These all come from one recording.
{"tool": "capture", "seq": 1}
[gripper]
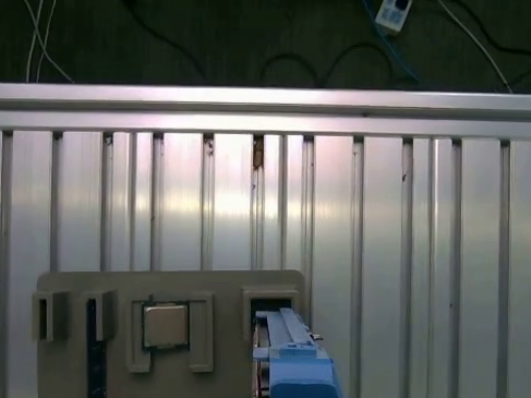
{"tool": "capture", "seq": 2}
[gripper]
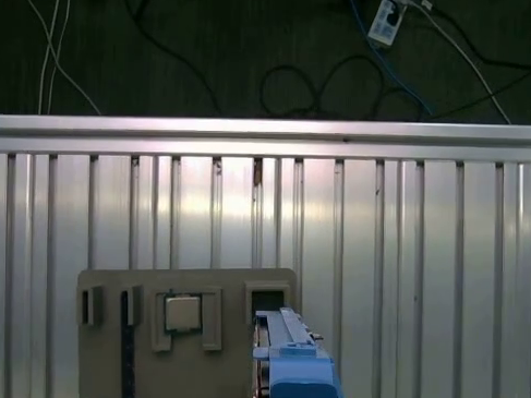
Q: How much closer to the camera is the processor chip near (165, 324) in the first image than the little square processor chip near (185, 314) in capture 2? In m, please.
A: 0.079 m
